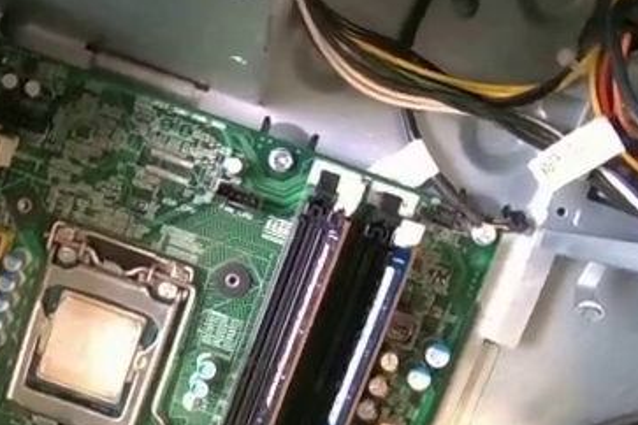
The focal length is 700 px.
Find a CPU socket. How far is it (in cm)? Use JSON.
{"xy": [113, 306], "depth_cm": 23.4}
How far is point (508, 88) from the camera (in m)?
0.225
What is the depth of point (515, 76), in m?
0.233
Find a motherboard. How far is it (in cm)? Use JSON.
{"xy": [39, 287], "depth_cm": 23.4}
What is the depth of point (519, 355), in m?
0.254
